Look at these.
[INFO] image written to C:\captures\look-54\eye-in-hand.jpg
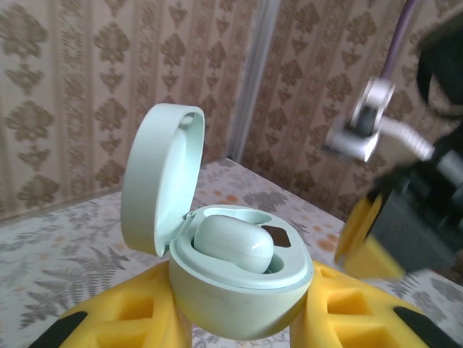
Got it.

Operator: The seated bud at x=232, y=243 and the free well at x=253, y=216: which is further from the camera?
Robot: The free well.
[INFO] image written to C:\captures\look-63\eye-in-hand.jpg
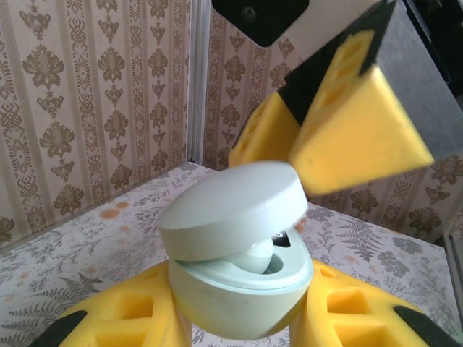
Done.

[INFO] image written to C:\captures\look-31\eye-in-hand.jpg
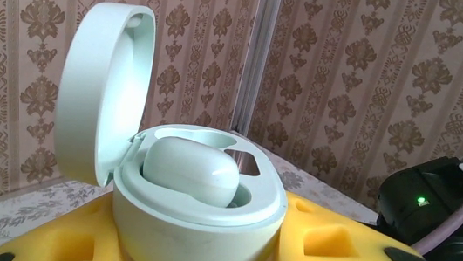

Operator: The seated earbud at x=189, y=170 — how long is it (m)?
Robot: 0.020 metres.
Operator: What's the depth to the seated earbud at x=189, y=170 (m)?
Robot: 0.068 metres.
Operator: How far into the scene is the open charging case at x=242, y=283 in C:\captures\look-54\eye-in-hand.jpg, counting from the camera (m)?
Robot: 0.060 metres.
